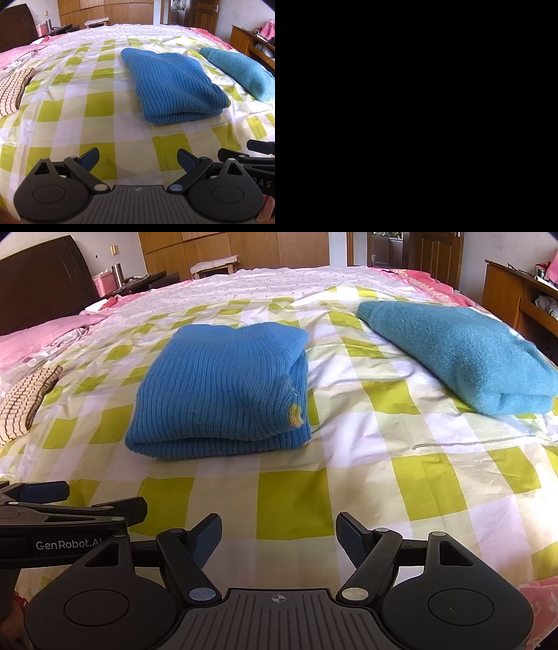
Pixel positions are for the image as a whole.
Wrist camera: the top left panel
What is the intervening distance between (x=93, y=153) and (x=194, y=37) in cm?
81.5

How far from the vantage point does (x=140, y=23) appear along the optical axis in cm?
179.0

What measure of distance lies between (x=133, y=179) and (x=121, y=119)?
0.100m

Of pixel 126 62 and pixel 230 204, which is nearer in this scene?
pixel 230 204

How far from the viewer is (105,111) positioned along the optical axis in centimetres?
22.2

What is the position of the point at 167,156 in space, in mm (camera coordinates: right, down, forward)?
(41, 51, 168)

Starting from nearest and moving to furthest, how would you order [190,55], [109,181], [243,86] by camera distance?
[109,181]
[243,86]
[190,55]

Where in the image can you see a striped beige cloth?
(12, 90)

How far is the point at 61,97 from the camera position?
9.54 inches

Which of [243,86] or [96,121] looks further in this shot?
[243,86]

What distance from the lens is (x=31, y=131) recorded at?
0.187 meters

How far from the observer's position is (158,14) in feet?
6.426

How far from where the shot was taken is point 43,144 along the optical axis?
0.174m

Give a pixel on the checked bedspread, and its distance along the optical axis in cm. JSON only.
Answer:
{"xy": [99, 105], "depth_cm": 23.1}

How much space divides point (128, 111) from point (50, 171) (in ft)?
0.563

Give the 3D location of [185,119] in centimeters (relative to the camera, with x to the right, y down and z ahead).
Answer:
(7.7, 0.1, 20.1)

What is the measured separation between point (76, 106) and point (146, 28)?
2.867ft

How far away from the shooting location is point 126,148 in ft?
0.578

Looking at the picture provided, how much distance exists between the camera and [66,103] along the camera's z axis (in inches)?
9.17
